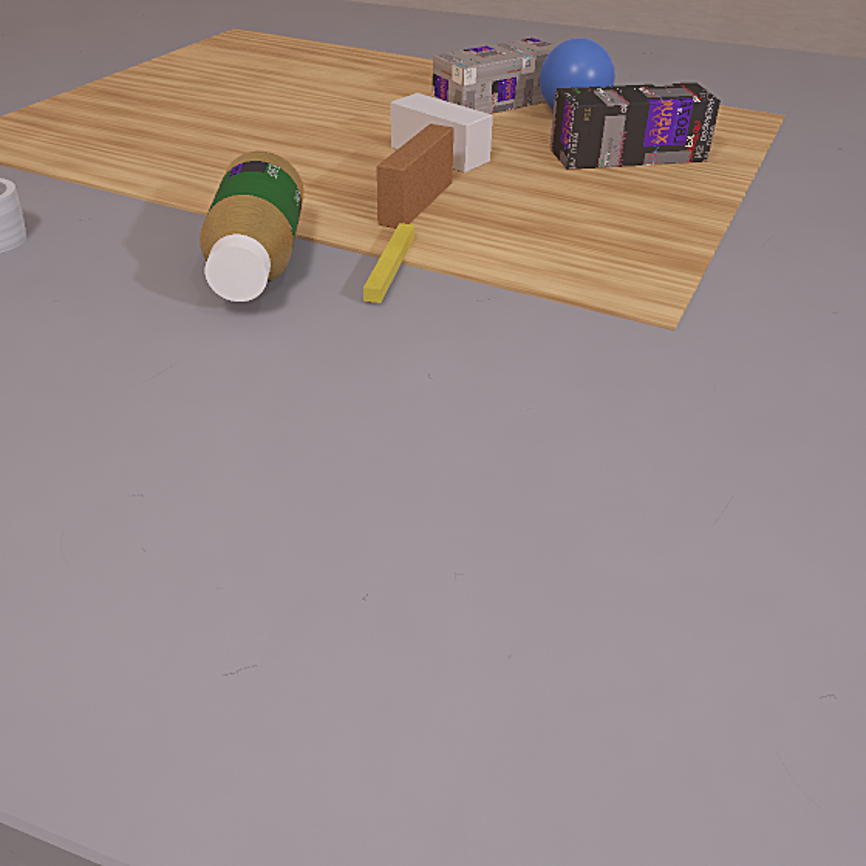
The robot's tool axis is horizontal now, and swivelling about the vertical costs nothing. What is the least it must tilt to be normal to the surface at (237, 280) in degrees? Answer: about 0°
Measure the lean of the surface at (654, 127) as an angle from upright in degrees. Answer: about 0°
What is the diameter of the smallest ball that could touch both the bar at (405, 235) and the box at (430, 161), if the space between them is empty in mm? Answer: about 6 mm
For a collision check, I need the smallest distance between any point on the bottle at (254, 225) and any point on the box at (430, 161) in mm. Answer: about 42 mm
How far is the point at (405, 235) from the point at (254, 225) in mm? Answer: about 99 mm
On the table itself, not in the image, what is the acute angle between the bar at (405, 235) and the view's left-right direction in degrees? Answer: about 78°
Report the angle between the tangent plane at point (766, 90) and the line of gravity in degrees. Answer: about 90°
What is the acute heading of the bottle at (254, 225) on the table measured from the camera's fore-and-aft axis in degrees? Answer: about 2°
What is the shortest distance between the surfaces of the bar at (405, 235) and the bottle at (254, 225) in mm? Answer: about 42 mm
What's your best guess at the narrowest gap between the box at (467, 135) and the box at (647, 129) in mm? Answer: about 48 mm
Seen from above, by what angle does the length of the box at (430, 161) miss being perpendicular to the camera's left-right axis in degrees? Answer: about 22°
